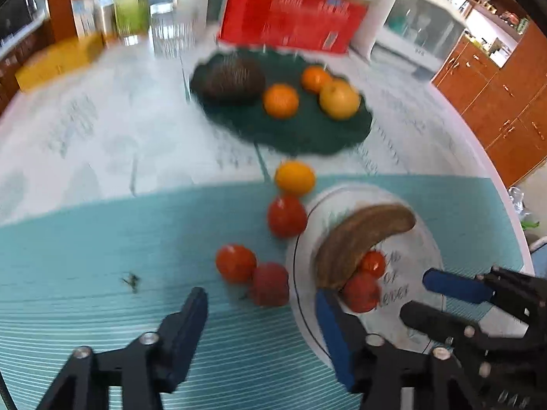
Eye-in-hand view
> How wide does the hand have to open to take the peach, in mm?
approximately 25 mm
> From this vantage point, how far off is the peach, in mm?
approximately 157 mm
